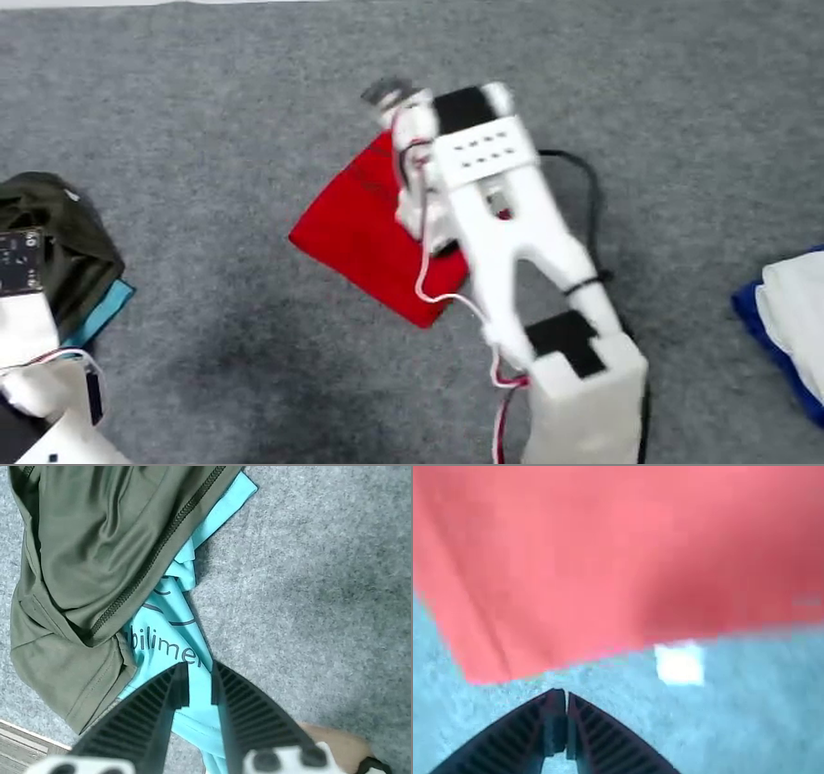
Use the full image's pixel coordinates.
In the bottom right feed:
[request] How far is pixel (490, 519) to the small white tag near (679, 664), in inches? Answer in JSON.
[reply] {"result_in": 4.0}
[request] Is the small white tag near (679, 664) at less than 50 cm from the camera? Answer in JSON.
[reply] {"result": true}
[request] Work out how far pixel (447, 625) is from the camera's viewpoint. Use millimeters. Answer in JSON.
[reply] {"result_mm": 180}
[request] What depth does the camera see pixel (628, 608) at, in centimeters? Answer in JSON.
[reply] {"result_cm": 17.7}
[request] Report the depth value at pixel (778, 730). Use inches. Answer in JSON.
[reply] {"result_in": 8.3}
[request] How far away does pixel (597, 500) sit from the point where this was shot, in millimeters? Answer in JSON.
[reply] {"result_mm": 156}
